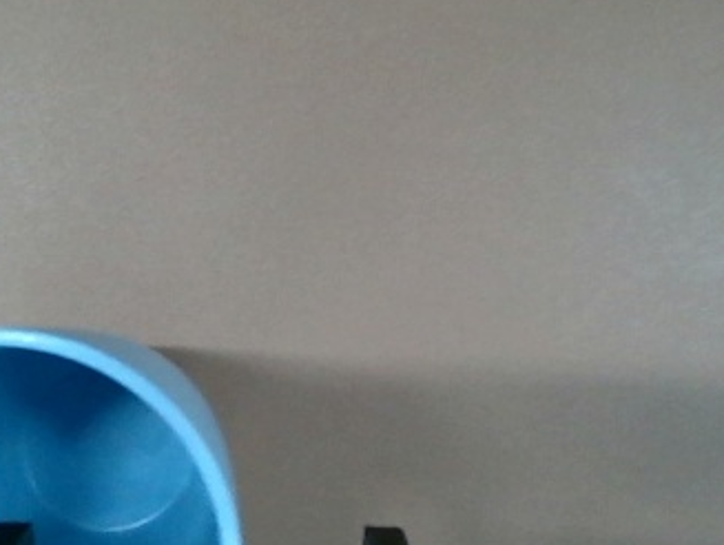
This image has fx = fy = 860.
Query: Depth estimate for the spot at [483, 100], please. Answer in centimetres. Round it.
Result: 25
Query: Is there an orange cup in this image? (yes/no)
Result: no
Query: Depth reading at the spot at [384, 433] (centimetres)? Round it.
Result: 24
